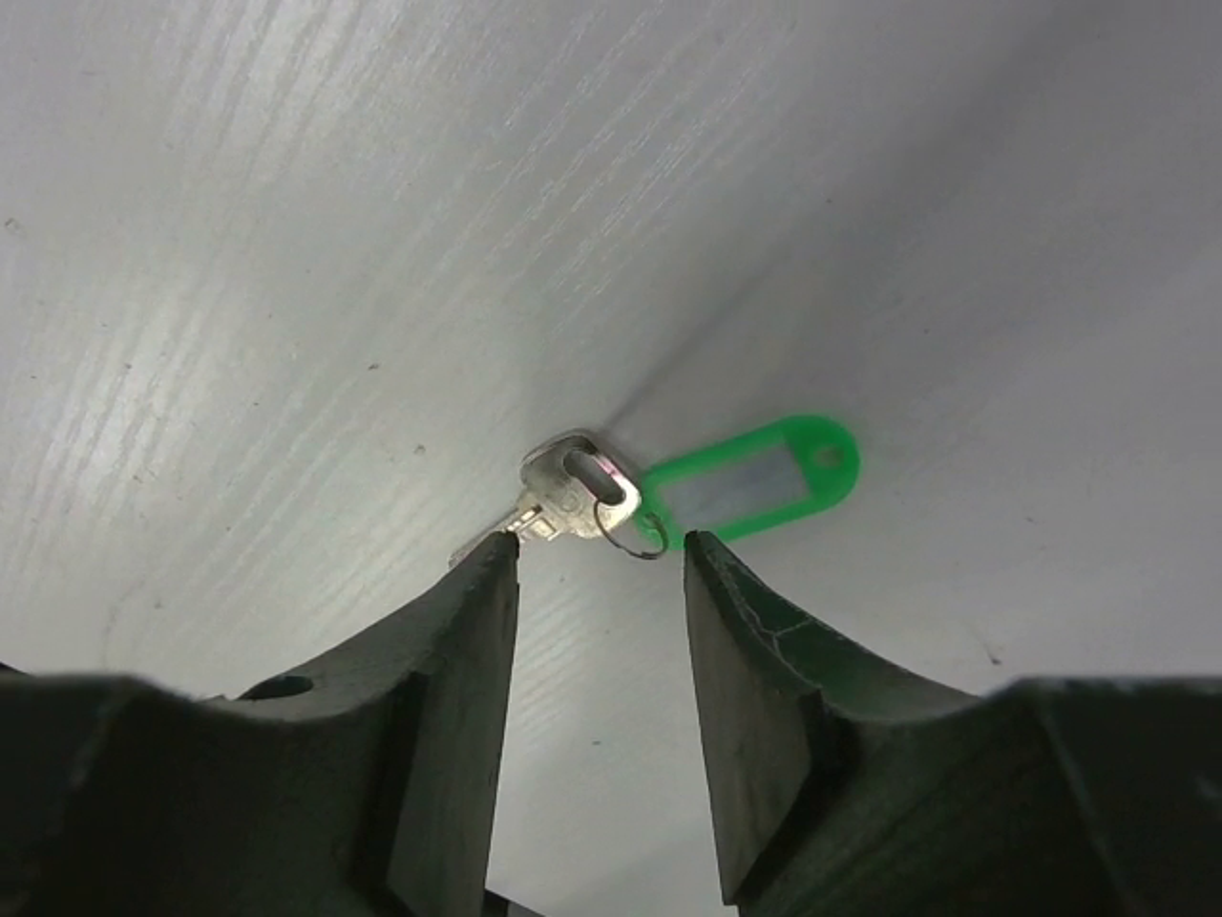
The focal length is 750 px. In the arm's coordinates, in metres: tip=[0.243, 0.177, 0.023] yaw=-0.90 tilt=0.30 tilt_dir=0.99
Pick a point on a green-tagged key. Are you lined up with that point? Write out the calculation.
Green-tagged key: pixel (783, 472)
Going straight down, the gripper lands at: (608, 500)
Offset right in the picture ≈ 0.037 m
Offset up in the picture ≈ 0.009 m
Picture right, in the arm's axes = (cos(yaw), sin(yaw)) = (cos(-0.90), sin(-0.90)) = (0.622, -0.783)
Picture up, in the arm's axes = (-sin(yaw), cos(yaw)) = (0.783, 0.622)
Move = offset right · picture right + offset up · picture up = 0.037 · (0.622, -0.783) + 0.009 · (0.783, 0.622) = (0.030, -0.023) m
Goal = tip + move = (0.243, 0.177) + (0.030, -0.023) = (0.273, 0.154) m
Distance to move = √(0.030² + (-0.023)²) = 0.038 m
Lined up (within 0.02 m)? 0.038 ≥ 0.02, so no
